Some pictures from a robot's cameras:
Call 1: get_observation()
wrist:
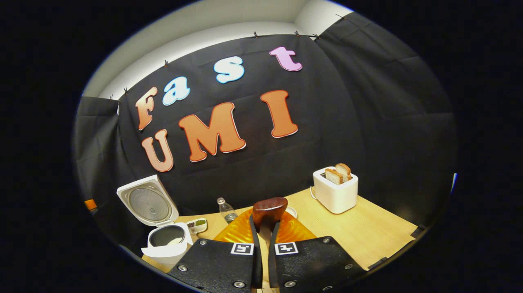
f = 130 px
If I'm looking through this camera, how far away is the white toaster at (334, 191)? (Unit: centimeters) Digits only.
37.9

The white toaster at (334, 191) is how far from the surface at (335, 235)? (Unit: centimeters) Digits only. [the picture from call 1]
18.4

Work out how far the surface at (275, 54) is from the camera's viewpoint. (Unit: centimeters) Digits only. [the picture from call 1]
67.0

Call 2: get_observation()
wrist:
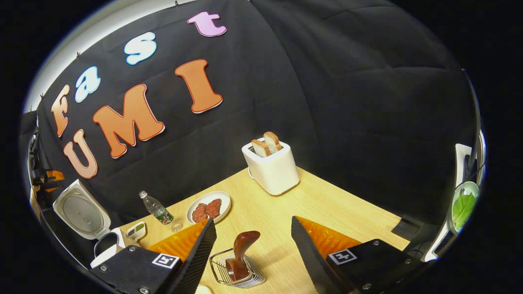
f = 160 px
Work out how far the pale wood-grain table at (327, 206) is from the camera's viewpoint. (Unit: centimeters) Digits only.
37.1

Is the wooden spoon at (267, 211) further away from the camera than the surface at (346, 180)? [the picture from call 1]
No.

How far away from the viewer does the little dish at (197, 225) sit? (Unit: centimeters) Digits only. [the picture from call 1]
54.6

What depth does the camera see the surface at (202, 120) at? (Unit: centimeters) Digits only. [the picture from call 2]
71.6

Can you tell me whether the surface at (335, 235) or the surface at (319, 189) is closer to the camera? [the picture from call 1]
surface at (335, 235)

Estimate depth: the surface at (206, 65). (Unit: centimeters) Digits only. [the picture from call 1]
64.6

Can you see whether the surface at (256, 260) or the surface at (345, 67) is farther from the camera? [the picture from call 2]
surface at (345, 67)

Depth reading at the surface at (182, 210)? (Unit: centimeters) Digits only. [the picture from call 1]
75.3

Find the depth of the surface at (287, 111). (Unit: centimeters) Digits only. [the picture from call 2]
85.6

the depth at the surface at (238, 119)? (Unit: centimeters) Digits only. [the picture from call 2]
79.0

